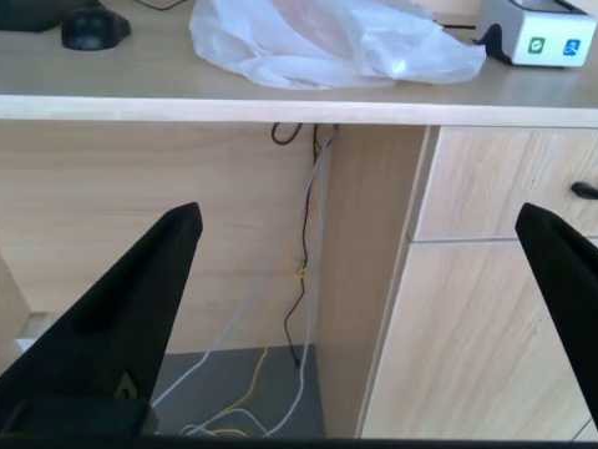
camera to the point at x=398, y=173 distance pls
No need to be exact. 46 cm
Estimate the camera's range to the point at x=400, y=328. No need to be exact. 53 cm
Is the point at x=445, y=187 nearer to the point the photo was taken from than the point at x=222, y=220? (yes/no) Yes
